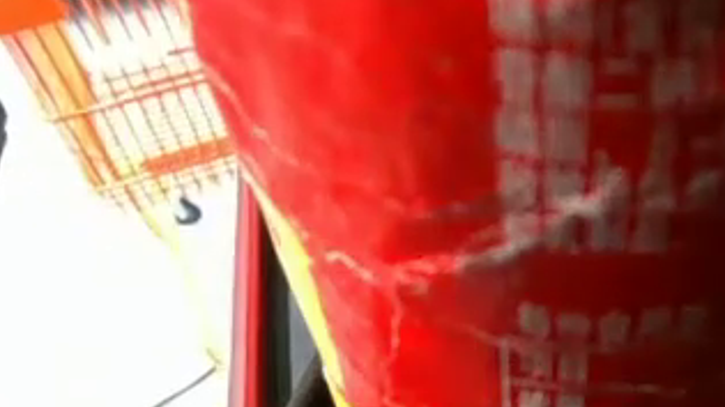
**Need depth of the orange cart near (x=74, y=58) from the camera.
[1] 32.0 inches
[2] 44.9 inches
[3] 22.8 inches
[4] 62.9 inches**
1

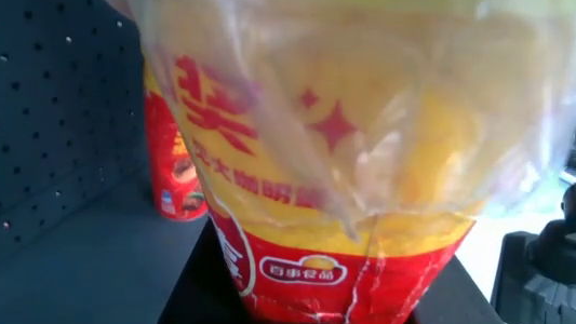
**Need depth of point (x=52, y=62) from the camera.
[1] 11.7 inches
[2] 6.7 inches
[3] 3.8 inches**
1

